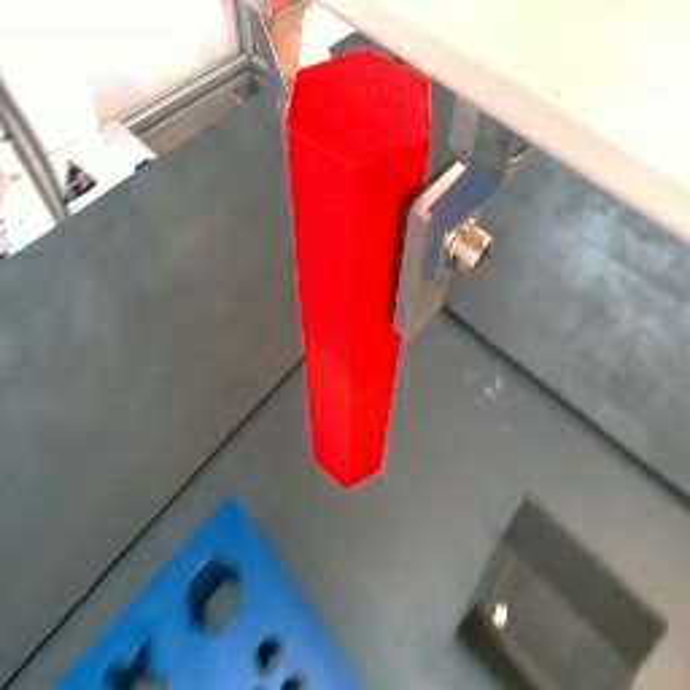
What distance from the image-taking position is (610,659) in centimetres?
33.6

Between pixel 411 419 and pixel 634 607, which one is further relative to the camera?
pixel 411 419

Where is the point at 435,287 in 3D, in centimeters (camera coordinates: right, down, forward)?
(3.1, -1.5, 13.4)

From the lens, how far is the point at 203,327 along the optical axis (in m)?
0.417

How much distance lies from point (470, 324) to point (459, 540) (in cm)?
19.4

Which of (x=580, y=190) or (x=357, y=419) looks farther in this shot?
(x=580, y=190)

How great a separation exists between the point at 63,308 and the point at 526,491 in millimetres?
440

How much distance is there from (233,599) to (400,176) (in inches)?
13.10

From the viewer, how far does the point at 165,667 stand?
29.7 cm

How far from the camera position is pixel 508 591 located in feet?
1.184

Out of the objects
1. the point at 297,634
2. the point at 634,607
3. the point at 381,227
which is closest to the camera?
the point at 381,227

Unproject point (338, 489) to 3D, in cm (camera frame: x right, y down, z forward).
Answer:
(0.1, 10.3, 41.3)

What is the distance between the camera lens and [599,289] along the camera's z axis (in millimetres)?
435

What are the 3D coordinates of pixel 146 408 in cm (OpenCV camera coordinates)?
(-17.5, 4.2, 38.8)

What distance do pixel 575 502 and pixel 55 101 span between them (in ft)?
1.939

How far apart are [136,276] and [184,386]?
89mm

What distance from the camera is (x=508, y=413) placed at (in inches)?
17.83

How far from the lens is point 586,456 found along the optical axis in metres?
0.428

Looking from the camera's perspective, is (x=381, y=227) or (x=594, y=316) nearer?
(x=381, y=227)

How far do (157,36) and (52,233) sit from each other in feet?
1.998

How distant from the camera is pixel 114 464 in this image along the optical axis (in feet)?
1.225

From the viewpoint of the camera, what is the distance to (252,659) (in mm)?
299

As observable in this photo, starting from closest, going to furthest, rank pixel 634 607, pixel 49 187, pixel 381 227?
pixel 381 227 < pixel 634 607 < pixel 49 187
